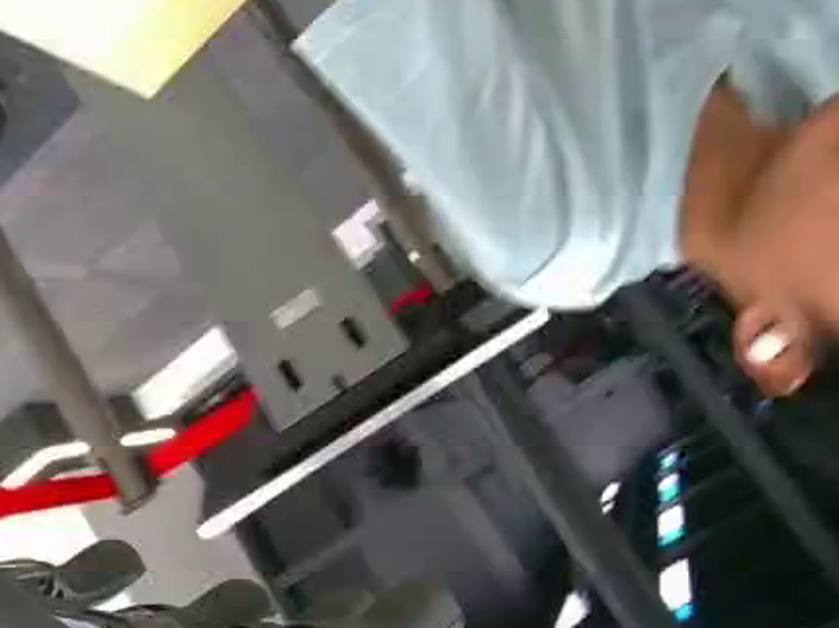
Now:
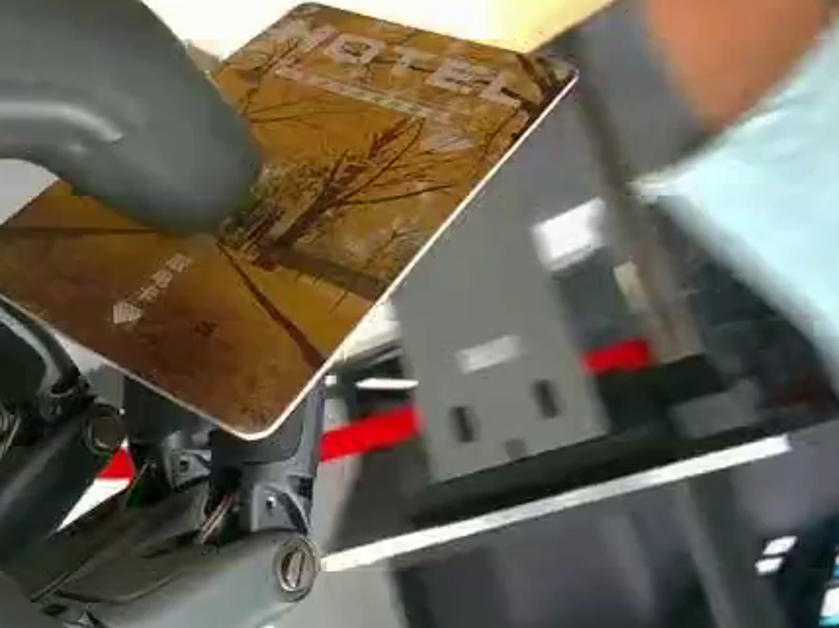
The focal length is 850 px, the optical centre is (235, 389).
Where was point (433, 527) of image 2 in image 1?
[284, 472]
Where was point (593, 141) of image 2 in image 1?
[346, 130]
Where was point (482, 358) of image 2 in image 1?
[291, 315]
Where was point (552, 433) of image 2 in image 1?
[365, 361]
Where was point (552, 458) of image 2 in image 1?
[372, 382]
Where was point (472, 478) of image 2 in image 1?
[310, 418]
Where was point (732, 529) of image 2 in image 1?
[563, 474]
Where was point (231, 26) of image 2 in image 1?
out of view
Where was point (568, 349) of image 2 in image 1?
[361, 288]
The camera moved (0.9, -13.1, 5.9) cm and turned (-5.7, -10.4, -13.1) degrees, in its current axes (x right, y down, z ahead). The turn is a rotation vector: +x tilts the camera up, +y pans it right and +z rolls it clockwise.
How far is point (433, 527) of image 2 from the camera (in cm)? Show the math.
Same point in image 1: (284, 472)
Lens distortion: small
Corrected for the turn = (284, 472) rotated by (5.7, 10.4, 13.1) degrees = (429, 416)
Parallax in y = 416 - 527 = -111 px
Pixels from centre = 416 - 389 = 27 px
Depth = (focal length * move down - pixels from centre * move ahead) / parallax = (850 * (-13.1) - 27 * 5.9) / (-111) = (-11135 - 159.3) / (-111) = -11294.3 / (-111) = 101.8 cm
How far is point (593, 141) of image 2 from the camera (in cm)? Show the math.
Same point in image 1: (346, 130)
Lens distortion: small
Corrected for the turn = (346, 130) rotated by (5.7, 10.4, 13.1) degrees = (587, 73)
Parallax in y = 73 - 141 = -68 px
Pixels from centre = 73 - 389 = -316 px
Depth = (focal length * move down - pixels from centre * move ahead) / parallax = (850 * (-13.1) - (-316) * 5.9) / (-68) = (-11135 - (-1864.4)) / (-68) = -9270.6 / (-68) = 136.3 cm
